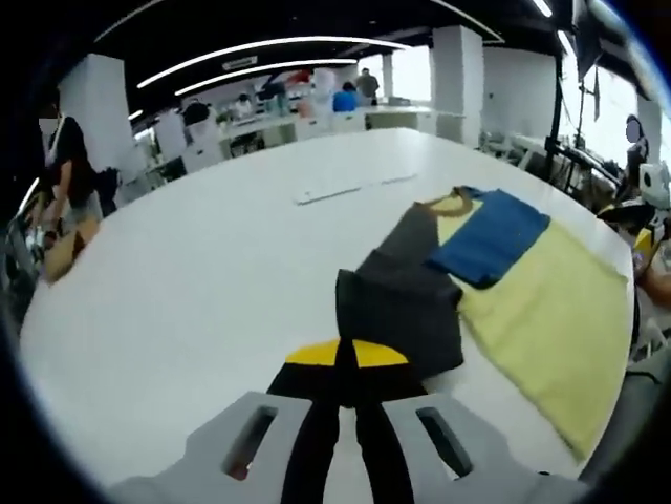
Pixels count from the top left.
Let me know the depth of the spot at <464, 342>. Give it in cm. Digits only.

17.3

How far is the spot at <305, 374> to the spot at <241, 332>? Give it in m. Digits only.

0.154

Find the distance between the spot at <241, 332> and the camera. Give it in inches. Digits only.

7.8

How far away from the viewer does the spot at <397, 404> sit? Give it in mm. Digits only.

57

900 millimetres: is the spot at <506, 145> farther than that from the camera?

yes

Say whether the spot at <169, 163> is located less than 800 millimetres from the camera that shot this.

no

